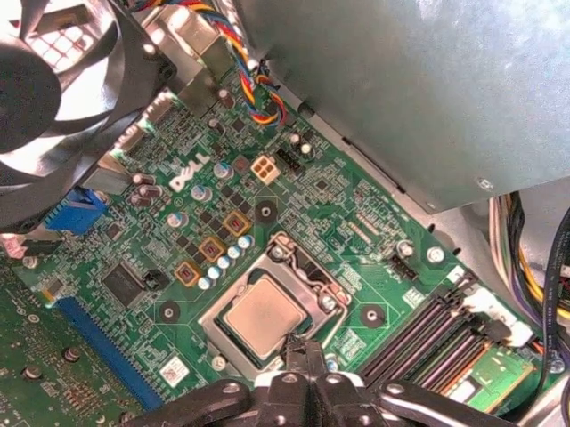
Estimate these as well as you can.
1. Of the green motherboard @ (356, 210) and pixel (42, 153), which sits deeper in the scene?
The green motherboard @ (356, 210)
2. Give me the range from the camera to pixel (332, 73).
0.135 m
3. Work out which of pixel (279, 25) and pixel (399, 113) is closer to the camera.
Pixel (399, 113)
4. Figure out the depth difference between pixel (21, 379) and the closer pixel (496, 80)
0.070 m
5. How far is pixel (500, 60) from me, looking through this camera?
0.068 m
